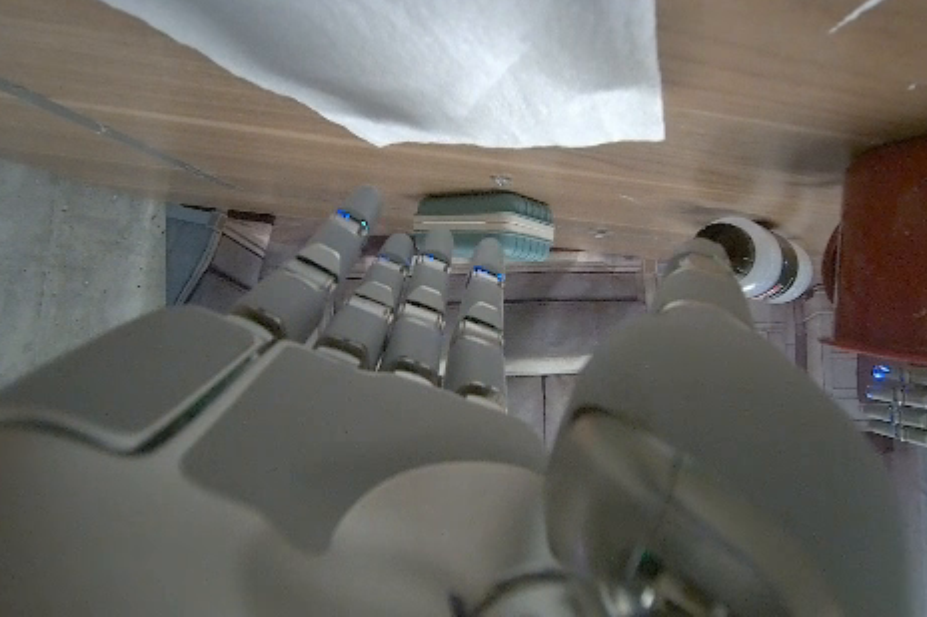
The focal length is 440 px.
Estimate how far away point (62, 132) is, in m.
0.32
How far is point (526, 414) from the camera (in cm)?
77.8
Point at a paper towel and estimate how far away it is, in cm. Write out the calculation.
Location: (444, 16)
Edge pixels: (148, 22), (654, 22)
Span in pixels = 654 − 148 = 506 px
Physical span ≈ 15.4 cm
Depth = focal length × physical span ÷ span in pixels = 440 × 15.4 ÷ 506 = 13.4 cm
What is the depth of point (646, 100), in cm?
16.1
